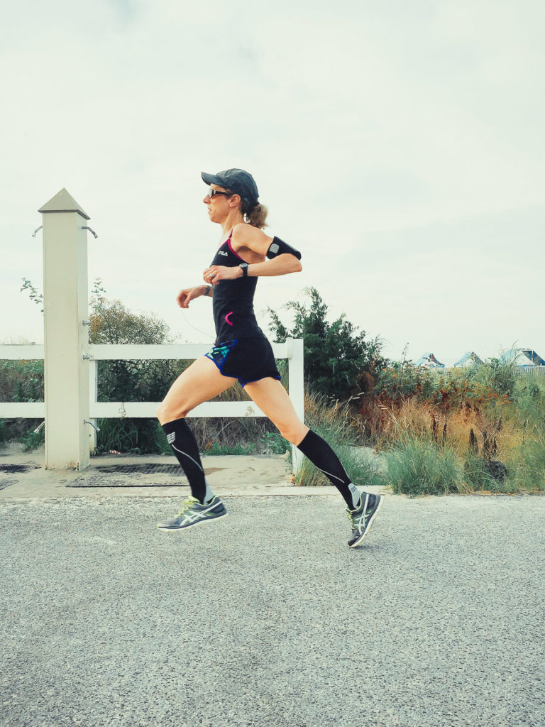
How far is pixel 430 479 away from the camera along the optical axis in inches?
231

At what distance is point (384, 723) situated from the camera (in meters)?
2.06

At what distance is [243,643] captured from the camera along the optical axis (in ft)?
8.65

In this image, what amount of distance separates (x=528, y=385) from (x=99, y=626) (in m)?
11.6

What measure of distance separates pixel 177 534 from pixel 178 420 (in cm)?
100

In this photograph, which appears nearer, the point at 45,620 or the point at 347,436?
the point at 45,620

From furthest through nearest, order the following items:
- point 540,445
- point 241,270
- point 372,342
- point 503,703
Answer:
point 372,342, point 540,445, point 241,270, point 503,703

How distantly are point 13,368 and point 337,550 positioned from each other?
8.22 m

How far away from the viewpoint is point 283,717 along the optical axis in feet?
6.84

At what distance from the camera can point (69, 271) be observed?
22.1ft

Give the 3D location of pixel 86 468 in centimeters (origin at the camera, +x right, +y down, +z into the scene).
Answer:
(-202, 115, 692)

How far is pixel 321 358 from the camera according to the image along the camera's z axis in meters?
11.0

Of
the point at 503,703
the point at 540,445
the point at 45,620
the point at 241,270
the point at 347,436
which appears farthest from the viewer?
the point at 347,436

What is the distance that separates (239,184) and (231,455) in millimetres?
4758

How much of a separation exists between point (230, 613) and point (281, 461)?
457 cm

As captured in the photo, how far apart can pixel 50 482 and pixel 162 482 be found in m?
1.10

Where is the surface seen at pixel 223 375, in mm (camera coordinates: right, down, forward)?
(-291, 73, 3748)

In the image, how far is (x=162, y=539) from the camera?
14.0ft

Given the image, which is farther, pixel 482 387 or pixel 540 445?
pixel 482 387

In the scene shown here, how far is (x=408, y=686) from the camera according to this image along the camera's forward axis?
229 centimetres

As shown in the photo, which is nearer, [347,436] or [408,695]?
[408,695]

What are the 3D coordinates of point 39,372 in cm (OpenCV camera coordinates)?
(-365, 14, 995)

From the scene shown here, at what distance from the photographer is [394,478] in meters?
5.84
